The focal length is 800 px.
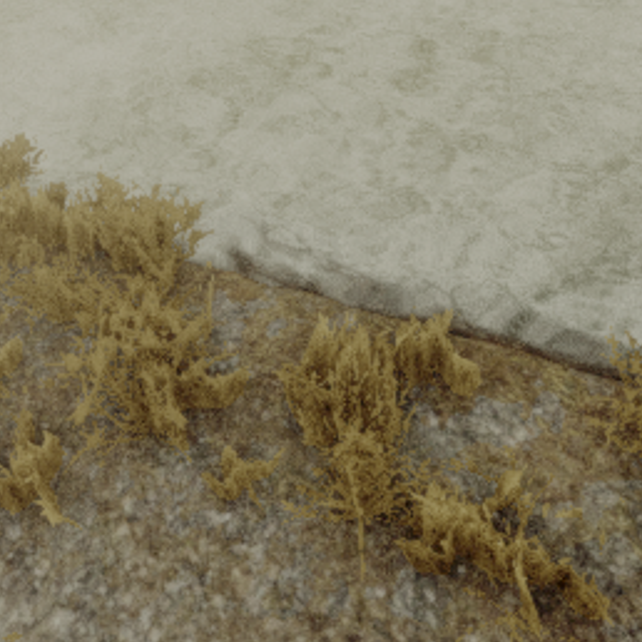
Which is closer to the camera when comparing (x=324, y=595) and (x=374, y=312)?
(x=324, y=595)

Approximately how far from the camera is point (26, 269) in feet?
14.7

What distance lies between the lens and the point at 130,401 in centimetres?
359

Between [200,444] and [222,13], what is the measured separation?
14.2ft

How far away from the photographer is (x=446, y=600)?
3385 millimetres

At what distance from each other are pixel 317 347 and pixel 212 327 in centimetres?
72

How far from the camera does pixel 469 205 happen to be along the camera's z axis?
16.8 ft

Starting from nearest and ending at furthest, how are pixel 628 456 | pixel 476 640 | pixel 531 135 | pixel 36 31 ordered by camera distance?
pixel 476 640, pixel 628 456, pixel 531 135, pixel 36 31

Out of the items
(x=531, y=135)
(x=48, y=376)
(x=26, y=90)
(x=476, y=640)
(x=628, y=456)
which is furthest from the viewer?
(x=26, y=90)

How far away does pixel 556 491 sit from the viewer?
3.61 m

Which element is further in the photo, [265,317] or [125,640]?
[265,317]

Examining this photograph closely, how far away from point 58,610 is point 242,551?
2.57 feet

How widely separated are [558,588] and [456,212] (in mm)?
2339

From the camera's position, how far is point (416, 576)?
11.3 ft

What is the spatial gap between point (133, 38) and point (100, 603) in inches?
190

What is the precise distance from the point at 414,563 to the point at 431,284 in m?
1.70

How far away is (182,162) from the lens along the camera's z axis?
5.54m

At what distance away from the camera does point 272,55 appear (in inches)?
245

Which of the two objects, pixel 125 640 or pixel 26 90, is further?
pixel 26 90

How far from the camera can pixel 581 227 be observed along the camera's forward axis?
497 cm

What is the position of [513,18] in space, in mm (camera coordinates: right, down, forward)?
(1478, -2369, 6216)

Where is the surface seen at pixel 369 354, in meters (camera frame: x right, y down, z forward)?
(0.17, 0.11, 3.54)

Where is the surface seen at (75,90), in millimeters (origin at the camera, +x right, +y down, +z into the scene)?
(-2038, -1906, 6195)
